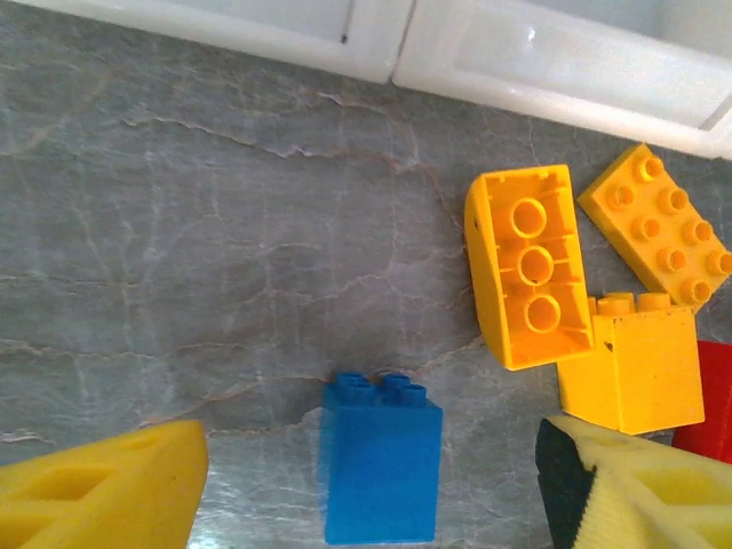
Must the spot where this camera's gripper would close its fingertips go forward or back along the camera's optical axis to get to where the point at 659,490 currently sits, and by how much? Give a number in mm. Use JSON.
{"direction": "back", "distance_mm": 23}

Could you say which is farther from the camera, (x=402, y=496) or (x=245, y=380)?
(x=245, y=380)

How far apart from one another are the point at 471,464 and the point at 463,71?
134 millimetres

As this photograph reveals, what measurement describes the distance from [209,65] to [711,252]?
199mm

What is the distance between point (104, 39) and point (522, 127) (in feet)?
0.487

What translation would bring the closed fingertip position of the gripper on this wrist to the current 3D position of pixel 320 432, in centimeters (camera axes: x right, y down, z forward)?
(-1.5, 1.8, 5.8)

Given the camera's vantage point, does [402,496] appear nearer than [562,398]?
Yes

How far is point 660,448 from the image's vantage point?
7.4cm

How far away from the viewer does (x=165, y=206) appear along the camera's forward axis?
0.481ft

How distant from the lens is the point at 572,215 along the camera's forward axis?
0.493 ft

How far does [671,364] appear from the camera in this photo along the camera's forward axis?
0.145 meters

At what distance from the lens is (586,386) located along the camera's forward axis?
156mm

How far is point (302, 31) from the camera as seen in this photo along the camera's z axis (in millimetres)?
121

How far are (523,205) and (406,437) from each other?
0.273 ft

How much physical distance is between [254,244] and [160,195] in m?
0.034

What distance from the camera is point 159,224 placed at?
5.76 inches

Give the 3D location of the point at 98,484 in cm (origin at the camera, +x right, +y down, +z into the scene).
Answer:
(-3.9, 3.1, 6.7)

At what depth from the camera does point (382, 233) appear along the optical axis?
0.160m

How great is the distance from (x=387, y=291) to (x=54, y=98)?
124 mm

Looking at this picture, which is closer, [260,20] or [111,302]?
[260,20]

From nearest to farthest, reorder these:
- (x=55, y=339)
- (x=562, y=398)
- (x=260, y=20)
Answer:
(x=260, y=20) → (x=55, y=339) → (x=562, y=398)

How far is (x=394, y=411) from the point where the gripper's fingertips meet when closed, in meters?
0.035

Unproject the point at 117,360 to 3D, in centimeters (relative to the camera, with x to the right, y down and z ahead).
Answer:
(-7.8, 2.7, 14.3)

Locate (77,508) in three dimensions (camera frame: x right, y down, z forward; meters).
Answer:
(-0.038, 0.031, 0.060)

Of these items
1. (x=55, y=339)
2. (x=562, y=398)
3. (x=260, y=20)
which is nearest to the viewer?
(x=260, y=20)

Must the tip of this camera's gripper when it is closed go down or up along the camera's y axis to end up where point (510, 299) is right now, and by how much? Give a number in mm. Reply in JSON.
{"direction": "up", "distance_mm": 27}

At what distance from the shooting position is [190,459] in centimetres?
9.0
